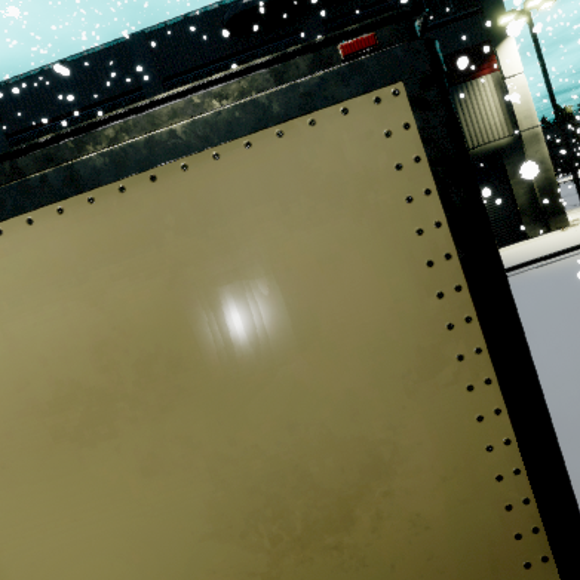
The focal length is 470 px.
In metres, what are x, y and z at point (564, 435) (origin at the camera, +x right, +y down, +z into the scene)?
(3.55, 1.87, 5.83)

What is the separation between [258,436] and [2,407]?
0.97m

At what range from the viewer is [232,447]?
6.05ft

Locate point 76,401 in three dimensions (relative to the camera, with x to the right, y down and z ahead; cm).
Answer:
(-78, 41, 191)

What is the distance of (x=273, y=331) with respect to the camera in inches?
69.4

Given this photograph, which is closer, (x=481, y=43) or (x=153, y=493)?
(x=153, y=493)

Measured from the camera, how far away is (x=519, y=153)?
820 inches

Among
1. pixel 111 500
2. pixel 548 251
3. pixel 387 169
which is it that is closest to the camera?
pixel 387 169

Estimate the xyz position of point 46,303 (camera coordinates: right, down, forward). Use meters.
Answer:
(-0.88, 0.04, 1.87)

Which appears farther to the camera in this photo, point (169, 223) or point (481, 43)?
point (481, 43)

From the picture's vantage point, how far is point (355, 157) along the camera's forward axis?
64.4 inches

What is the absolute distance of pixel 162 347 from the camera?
6.01ft

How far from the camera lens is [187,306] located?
5.89 feet

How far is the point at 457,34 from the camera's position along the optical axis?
67.4 feet

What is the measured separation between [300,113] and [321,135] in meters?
0.10

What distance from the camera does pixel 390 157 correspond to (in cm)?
162

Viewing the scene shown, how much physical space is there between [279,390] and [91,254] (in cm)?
85

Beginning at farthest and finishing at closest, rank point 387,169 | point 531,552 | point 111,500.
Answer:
point 111,500 > point 531,552 > point 387,169

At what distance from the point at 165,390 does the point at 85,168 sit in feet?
2.80

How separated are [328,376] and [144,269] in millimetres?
774

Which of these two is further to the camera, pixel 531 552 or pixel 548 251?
pixel 548 251

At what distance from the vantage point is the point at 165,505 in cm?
191

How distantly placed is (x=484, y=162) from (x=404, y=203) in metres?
22.5
